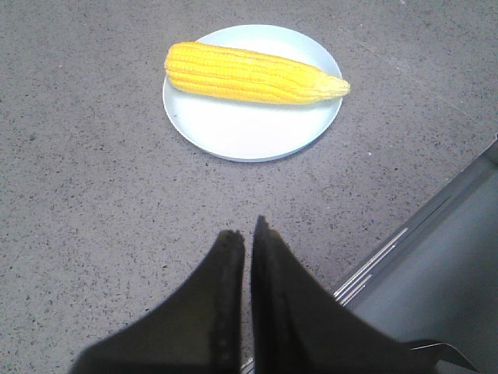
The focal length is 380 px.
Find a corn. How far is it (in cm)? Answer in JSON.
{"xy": [199, 68], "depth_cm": 36.9}
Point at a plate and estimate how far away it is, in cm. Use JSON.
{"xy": [243, 132], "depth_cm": 37.7}
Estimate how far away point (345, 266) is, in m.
0.307
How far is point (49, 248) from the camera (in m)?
0.327
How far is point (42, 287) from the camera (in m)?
0.309
